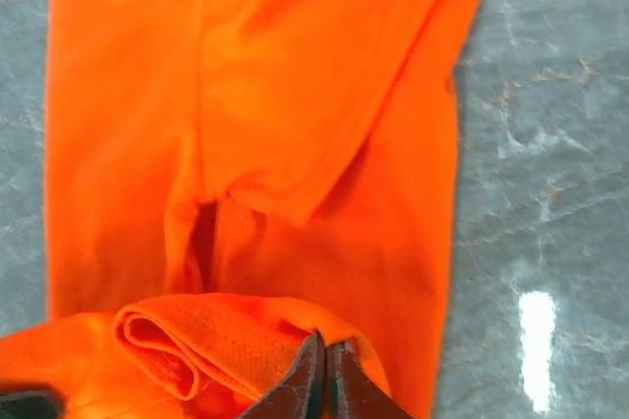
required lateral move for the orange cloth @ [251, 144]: Left
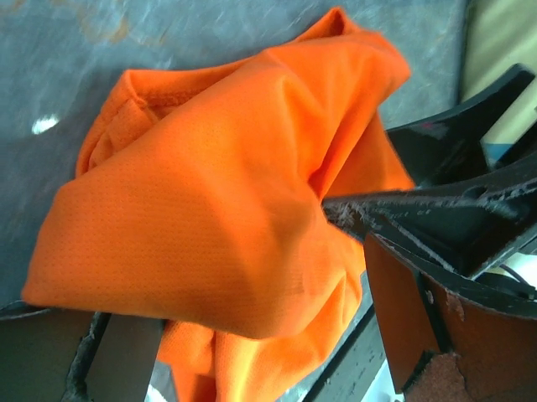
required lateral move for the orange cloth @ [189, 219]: Left
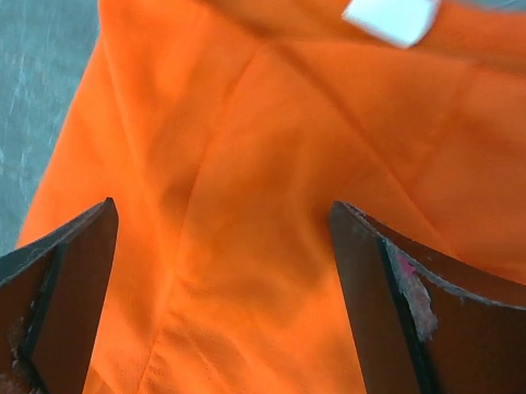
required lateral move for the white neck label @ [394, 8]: Right
